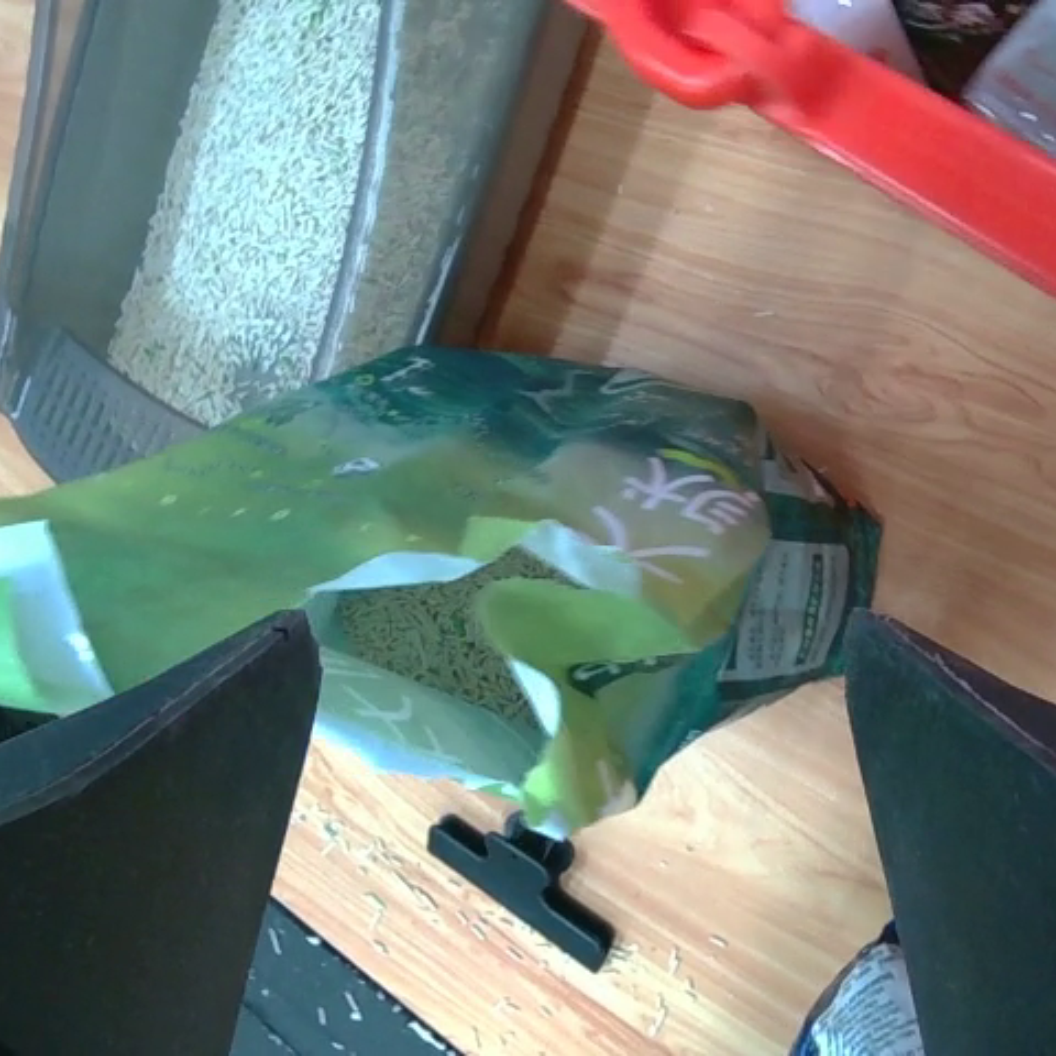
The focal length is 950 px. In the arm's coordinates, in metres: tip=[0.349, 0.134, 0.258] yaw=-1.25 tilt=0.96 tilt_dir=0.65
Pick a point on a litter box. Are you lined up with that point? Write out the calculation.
Litter box: at (469, 67)
Where the gripper would land if lowered straight down: (710, 600)
Offset right in the picture ≈ -0.116 m
Offset up in the picture ≈ 0.190 m
Picture right, in the arm's axes = (cos(yaw), sin(yaw)) = (cos(-1.25), sin(-1.25)) = (0.315, -0.949)
Picture up, in the arm's axes = (-sin(yaw), cos(yaw)) = (0.949, 0.315)
Move = offset right * picture right + offset up * picture up = -0.116 * (0.315, -0.949) + 0.190 * (0.949, 0.315) = (0.144, 0.170) m
New position = tip + move = (0.349, 0.134) + (0.144, 0.170) = (0.493, 0.304) m
Length of the move = sqrt(0.144^2 + 0.170^2) = 0.223 m
Lined up (within 0.02 m)? 0.223 >= 0.02, so no
